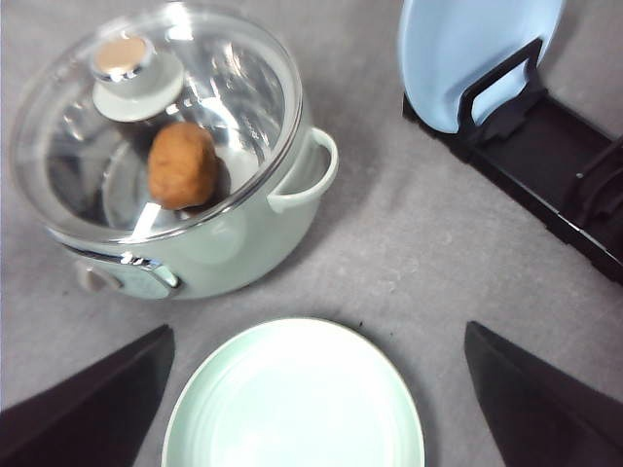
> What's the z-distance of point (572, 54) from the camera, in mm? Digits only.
505
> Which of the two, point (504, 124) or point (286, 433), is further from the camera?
point (504, 124)
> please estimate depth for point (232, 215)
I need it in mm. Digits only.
311
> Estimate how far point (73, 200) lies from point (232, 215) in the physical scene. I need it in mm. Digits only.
151
